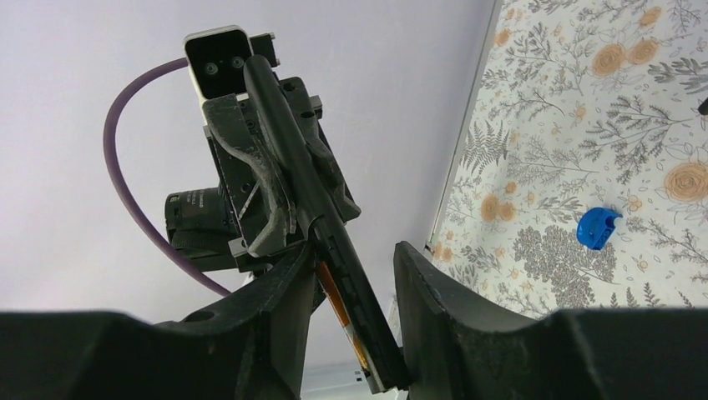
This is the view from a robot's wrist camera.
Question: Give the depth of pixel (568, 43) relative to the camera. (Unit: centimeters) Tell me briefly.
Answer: Relative to the camera, pixel (568, 43) sits at a depth of 50.0 centimeters.

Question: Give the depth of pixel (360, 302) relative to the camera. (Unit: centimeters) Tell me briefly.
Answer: Relative to the camera, pixel (360, 302) sits at a depth of 11.6 centimeters.

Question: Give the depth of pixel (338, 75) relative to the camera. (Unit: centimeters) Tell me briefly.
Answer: Relative to the camera, pixel (338, 75) sits at a depth of 68.5 centimeters.

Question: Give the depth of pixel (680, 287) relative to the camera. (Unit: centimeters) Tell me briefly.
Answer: Relative to the camera, pixel (680, 287) sits at a depth of 34.8 centimeters.

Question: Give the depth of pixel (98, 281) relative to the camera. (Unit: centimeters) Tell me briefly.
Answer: Relative to the camera, pixel (98, 281) sits at a depth of 66.7 centimeters.

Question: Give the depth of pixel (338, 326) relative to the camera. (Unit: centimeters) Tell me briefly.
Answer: Relative to the camera, pixel (338, 326) sits at a depth of 85.4 centimeters.

